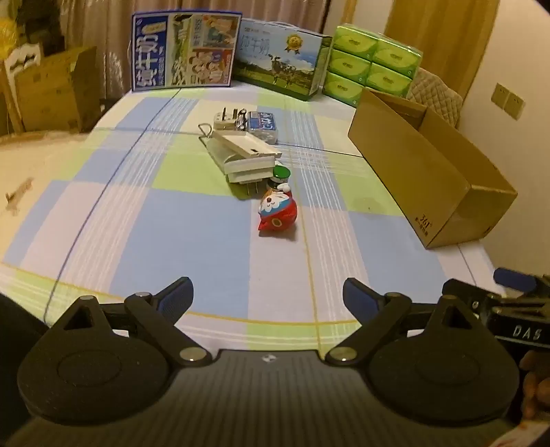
Along the camera's viewing axis, pixel (404, 17) is 59.3cm out.
The camera sees pixel (211, 33) at a depth of 51.6cm.
The distance from pixel (331, 223) to pixel (199, 250) is 18.3cm.
The camera depth at pixel (331, 223) is 35.3cm.
The range from the camera to pixel (272, 18) is 121.0cm.
The picture puts pixel (226, 325) at a depth of 22.9cm.
From where the picture was taken, pixel (199, 250) is about 28.5cm away.
